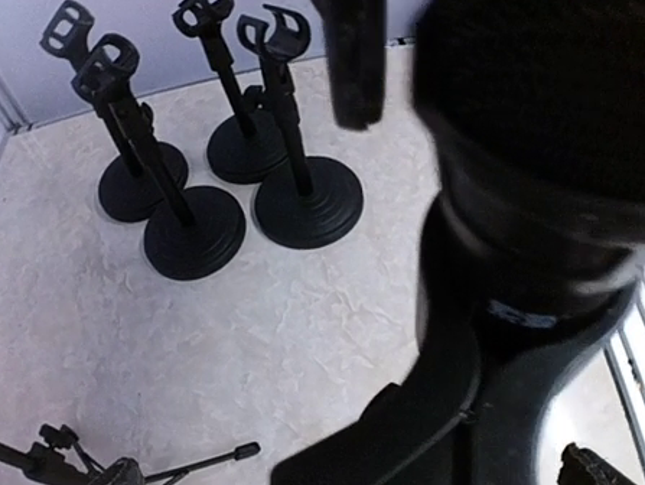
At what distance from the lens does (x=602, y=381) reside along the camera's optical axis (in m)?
0.378

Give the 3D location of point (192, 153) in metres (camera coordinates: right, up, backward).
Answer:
(-0.158, 0.107, -0.602)

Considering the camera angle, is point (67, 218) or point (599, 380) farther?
point (67, 218)

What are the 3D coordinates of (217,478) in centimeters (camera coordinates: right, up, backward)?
(-8.8, -19.4, -38.4)

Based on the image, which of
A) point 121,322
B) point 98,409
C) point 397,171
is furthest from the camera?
point 397,171

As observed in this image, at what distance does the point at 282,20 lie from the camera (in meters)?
0.352

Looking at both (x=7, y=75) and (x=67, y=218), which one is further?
(x=7, y=75)

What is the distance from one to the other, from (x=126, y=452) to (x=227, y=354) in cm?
13.1

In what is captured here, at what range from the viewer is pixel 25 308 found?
1.669ft

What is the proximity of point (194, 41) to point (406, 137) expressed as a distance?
0.371m

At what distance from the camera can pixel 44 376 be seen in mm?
458

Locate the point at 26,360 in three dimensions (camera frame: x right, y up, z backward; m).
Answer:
(-0.315, -0.125, -0.471)

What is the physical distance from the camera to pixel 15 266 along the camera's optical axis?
0.545 m

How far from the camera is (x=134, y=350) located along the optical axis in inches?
18.20

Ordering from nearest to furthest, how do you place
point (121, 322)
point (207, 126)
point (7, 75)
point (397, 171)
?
1. point (121, 322)
2. point (397, 171)
3. point (207, 126)
4. point (7, 75)

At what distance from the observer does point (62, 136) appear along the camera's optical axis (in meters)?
0.672

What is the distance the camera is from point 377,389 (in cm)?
41.0

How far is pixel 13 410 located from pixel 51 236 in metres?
0.219

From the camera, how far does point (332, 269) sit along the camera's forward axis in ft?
1.584

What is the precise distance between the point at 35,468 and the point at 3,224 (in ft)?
1.499

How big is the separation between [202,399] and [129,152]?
28.8cm

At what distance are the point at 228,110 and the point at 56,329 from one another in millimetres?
343

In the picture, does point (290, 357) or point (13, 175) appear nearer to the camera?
point (290, 357)
